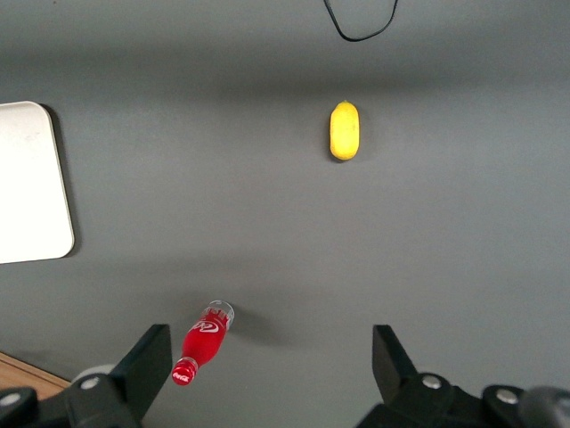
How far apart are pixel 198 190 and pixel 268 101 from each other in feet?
0.594

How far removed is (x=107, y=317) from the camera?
2.017 feet

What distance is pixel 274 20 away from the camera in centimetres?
52.8

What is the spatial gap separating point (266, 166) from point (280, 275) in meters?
0.184

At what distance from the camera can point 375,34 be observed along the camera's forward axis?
529 mm

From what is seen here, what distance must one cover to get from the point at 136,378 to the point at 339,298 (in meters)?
0.510

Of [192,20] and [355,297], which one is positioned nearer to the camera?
[192,20]

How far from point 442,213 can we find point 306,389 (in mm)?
382

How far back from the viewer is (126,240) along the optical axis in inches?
23.24

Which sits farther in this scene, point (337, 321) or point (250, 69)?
point (337, 321)

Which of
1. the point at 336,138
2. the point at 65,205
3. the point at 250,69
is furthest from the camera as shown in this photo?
the point at 65,205

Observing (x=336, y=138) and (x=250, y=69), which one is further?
(x=250, y=69)

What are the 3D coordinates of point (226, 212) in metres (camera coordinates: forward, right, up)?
(0.579, -0.104, -0.002)

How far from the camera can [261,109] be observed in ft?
1.805

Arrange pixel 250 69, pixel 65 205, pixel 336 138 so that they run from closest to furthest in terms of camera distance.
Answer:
pixel 336 138 → pixel 250 69 → pixel 65 205

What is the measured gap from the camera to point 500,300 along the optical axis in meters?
0.594

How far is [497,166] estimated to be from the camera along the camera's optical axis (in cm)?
55.6

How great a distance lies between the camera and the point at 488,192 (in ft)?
1.845

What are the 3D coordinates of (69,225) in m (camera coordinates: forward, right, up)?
(0.584, -0.363, -0.023)

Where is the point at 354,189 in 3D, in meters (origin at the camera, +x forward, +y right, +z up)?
(0.566, 0.102, 0.035)

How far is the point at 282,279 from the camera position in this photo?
594 mm

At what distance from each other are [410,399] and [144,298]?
1.945 ft

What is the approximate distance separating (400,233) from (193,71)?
0.413 metres
